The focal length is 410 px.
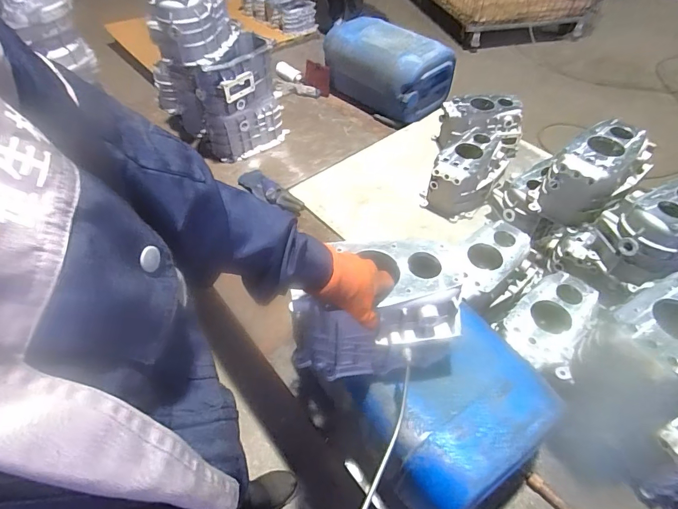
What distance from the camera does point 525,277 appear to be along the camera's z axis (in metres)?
0.953

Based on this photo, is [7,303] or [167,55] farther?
[167,55]

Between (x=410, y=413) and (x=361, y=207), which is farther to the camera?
(x=361, y=207)

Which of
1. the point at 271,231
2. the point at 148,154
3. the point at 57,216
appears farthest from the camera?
the point at 271,231

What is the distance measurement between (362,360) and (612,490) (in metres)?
0.546

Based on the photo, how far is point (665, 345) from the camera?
59.5 centimetres

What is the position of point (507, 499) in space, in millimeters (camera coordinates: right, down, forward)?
(312, 452, 749)

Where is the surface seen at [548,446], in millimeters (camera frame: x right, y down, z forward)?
(398, 364, 770)

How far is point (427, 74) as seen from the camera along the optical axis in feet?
4.794

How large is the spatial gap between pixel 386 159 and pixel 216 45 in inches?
25.38

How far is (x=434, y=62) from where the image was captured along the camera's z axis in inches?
57.24

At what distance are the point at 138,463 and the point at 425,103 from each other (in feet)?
5.285

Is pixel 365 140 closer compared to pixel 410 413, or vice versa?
pixel 410 413

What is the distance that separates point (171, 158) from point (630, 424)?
0.839m

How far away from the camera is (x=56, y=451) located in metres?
0.135

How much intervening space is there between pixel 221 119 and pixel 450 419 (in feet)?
3.733

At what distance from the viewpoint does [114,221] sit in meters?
0.197

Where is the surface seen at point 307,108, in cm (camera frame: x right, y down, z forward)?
(-12.9, -60.1, 166.8)

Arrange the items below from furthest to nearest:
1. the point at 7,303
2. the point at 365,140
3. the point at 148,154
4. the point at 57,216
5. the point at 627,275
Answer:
the point at 365,140 > the point at 627,275 > the point at 148,154 > the point at 57,216 > the point at 7,303

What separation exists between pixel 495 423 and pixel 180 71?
1359 mm

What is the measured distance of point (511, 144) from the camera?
4.513 feet

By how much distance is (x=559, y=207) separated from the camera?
975 millimetres

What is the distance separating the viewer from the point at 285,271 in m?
0.438
